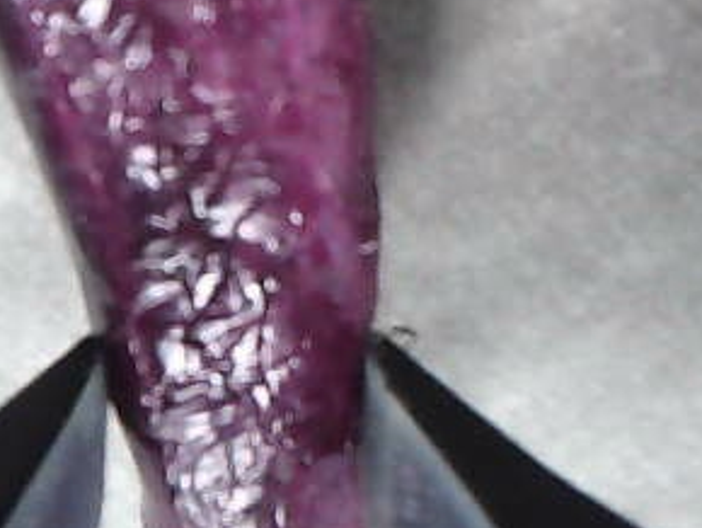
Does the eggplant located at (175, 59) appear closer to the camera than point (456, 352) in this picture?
yes
